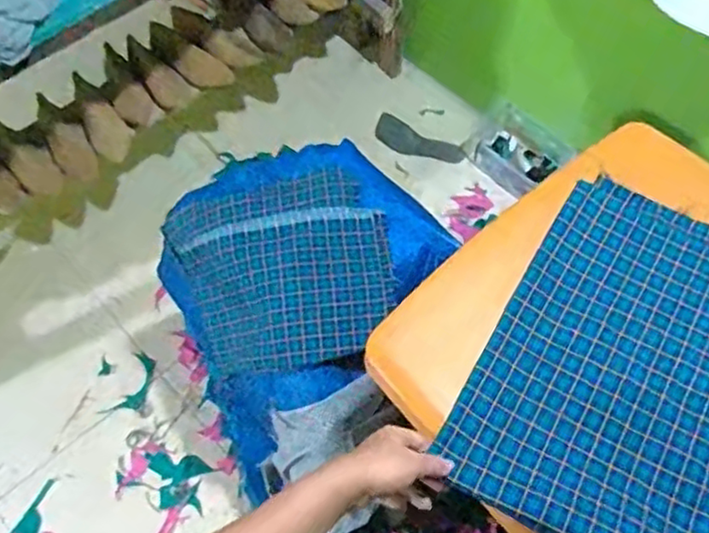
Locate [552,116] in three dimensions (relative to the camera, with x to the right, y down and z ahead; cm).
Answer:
(47.9, -35.8, 160.0)

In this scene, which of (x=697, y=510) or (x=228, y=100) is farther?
(x=228, y=100)

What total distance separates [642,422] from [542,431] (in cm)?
9.9

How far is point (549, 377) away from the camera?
0.63 metres

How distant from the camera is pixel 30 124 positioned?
4.858 ft

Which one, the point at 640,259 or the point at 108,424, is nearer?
the point at 640,259

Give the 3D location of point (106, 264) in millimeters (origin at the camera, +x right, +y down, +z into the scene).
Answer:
(-638, -1, 1756)

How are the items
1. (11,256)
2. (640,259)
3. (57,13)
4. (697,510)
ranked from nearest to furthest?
(697,510) < (640,259) < (57,13) < (11,256)

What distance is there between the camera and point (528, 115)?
1.64 meters

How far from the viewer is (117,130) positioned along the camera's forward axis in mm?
1441

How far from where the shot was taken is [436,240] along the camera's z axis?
973 millimetres

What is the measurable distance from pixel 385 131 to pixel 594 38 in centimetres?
55.3

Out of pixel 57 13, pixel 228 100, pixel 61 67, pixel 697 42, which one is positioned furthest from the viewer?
pixel 228 100

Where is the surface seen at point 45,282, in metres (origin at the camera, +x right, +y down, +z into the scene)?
(-0.758, 0.044, 1.682)

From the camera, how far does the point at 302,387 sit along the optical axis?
2.981 ft

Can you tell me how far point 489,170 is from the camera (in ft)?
5.39

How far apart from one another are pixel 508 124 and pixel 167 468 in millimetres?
1132

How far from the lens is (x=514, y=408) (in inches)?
24.12

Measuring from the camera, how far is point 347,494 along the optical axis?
48.7cm

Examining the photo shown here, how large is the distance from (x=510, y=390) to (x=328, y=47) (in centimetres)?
146.2

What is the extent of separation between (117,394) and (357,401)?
728 millimetres

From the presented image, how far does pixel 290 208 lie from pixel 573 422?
1.618ft

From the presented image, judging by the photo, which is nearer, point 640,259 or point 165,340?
point 640,259
